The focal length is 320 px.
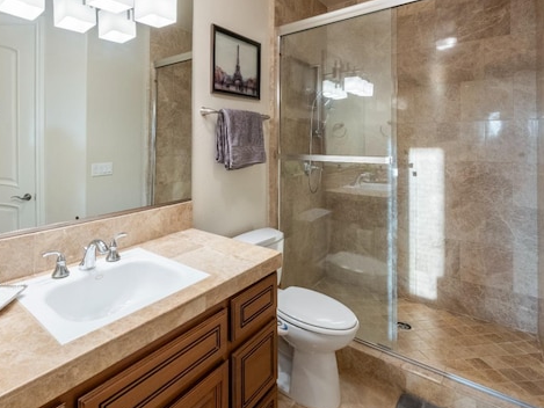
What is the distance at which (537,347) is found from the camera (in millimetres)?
2244

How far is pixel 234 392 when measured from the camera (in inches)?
41.0

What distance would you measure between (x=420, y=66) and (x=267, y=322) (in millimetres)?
2281

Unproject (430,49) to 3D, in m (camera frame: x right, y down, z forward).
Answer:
(1.16, -1.15, 2.50)

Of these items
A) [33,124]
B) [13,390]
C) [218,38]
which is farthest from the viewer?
[218,38]

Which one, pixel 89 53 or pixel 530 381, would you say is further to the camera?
pixel 530 381

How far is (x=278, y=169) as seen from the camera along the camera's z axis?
2.28 m

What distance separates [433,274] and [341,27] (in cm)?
193

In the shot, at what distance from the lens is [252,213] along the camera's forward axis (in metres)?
2.12

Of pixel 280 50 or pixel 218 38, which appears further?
pixel 280 50

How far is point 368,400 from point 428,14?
2.58 m

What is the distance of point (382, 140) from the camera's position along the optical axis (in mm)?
2162

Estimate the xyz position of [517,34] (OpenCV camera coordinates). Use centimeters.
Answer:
(157, -111, 225)

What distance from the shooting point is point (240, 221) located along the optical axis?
202cm

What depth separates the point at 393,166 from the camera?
214 cm

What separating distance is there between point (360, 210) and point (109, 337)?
2.10m

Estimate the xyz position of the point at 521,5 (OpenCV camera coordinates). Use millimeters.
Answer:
(1553, -1263, 2186)

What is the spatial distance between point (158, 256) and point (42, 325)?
0.51 m

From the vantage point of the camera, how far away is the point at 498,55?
7.65 ft

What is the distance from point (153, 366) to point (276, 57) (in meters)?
2.02

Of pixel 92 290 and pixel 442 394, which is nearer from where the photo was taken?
pixel 92 290

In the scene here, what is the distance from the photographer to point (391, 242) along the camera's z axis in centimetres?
229

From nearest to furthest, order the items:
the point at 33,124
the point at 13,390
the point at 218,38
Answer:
1. the point at 13,390
2. the point at 33,124
3. the point at 218,38
